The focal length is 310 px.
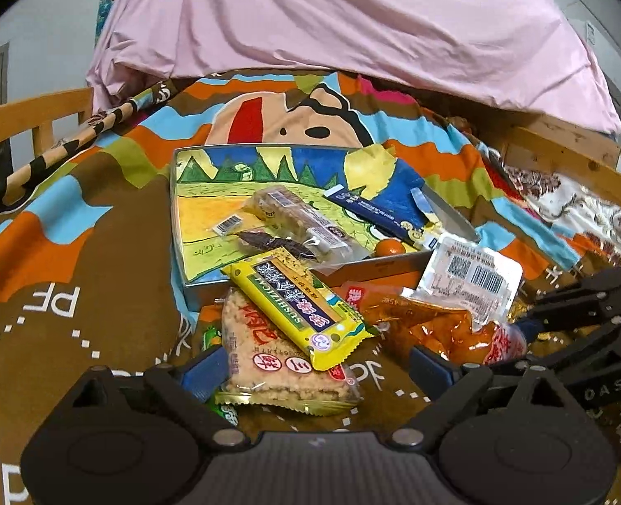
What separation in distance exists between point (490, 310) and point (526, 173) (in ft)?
1.668

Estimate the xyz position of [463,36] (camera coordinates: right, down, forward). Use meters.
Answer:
(0.367, -0.545, 0.544)

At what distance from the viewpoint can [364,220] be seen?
380 millimetres

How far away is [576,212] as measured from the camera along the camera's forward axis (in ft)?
1.342

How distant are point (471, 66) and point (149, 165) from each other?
0.740 metres

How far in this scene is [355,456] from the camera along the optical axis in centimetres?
4.9

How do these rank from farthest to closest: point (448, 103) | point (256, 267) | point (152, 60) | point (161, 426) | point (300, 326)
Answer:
point (448, 103) > point (152, 60) > point (256, 267) > point (300, 326) > point (161, 426)

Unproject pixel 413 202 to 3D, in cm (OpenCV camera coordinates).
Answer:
(15.2, -7.6, 43.4)

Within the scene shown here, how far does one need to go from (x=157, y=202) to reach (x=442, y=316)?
0.859ft

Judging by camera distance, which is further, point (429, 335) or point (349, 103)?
point (349, 103)

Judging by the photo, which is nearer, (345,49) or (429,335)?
(429,335)

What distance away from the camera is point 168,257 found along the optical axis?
0.218 meters

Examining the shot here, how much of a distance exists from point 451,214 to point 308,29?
0.578 m

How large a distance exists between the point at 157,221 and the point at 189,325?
0.103 meters

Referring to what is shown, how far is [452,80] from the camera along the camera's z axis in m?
0.615

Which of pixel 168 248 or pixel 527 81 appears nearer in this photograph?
pixel 168 248

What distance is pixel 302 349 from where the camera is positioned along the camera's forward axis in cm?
16.9

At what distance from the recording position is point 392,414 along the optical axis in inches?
6.06

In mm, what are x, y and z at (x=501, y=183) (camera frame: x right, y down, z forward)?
(388, -148, 525)

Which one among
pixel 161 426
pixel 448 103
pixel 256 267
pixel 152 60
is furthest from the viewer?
pixel 448 103

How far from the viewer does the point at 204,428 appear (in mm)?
58

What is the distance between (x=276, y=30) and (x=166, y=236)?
654mm

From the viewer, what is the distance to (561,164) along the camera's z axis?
53.7cm
